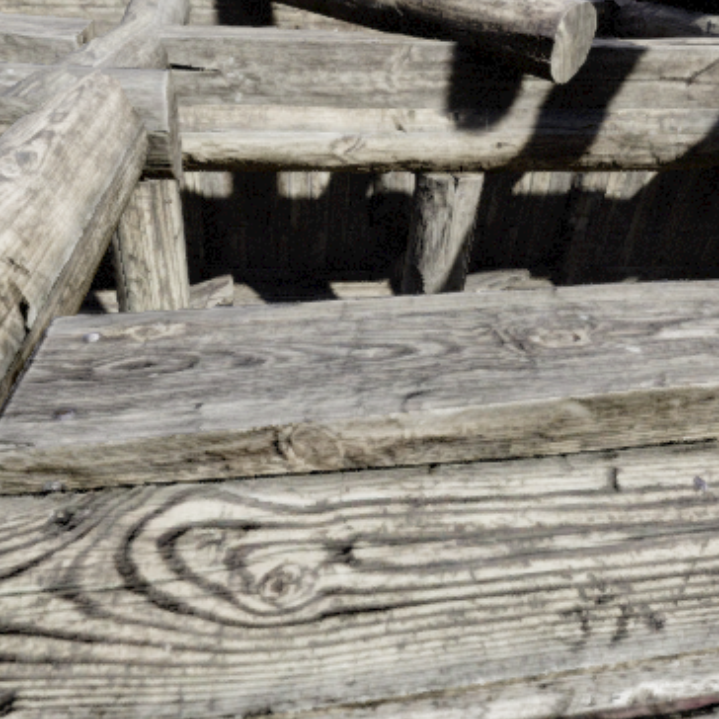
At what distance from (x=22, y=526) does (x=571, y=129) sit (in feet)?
15.9

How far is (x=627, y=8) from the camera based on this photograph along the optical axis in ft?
22.5

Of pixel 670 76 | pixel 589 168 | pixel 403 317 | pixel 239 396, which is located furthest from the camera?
pixel 589 168

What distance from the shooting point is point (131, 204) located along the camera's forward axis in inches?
185

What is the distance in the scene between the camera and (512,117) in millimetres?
4788

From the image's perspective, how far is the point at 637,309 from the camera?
1.31 m

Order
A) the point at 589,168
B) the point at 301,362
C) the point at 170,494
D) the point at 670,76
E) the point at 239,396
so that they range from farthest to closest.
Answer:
the point at 589,168 > the point at 670,76 > the point at 301,362 > the point at 239,396 > the point at 170,494

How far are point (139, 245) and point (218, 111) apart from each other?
3.69 feet

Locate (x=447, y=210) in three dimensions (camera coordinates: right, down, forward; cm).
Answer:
(70, -113, 509)

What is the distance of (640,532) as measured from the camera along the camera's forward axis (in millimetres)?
930

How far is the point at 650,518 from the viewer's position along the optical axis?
0.96 meters

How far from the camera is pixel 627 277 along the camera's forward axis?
28.4 ft

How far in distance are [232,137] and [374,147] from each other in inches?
39.0

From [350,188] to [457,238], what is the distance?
275cm

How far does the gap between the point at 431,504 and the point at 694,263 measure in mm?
9143

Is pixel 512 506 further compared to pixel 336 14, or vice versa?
pixel 336 14

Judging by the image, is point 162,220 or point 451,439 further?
point 162,220

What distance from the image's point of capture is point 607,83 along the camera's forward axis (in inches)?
187

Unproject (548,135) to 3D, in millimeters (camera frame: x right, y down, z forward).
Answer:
(1400, -1619, 4840)

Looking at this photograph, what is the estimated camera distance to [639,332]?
1.23m

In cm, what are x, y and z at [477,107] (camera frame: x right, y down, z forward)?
(85, -177, 476)

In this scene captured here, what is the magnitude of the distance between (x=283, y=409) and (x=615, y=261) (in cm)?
844

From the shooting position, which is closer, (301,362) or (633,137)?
(301,362)
